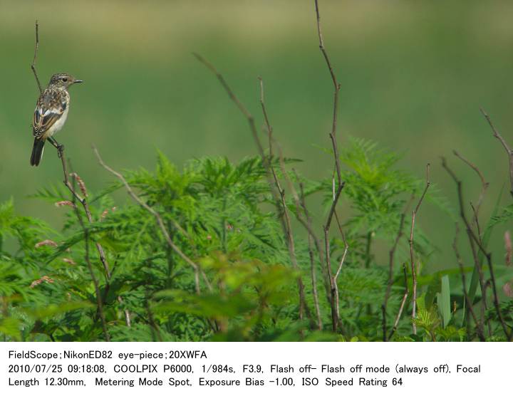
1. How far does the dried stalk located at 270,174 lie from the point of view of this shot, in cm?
Looks like 129.8 centimeters.
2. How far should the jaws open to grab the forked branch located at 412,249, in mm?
About 6 millimeters across.
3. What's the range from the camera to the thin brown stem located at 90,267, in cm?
Close to 116.8 centimeters.
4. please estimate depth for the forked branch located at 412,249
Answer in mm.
I'd say 1350 millimeters.
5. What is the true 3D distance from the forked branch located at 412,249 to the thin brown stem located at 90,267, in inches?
About 17.5 inches, straight-line.
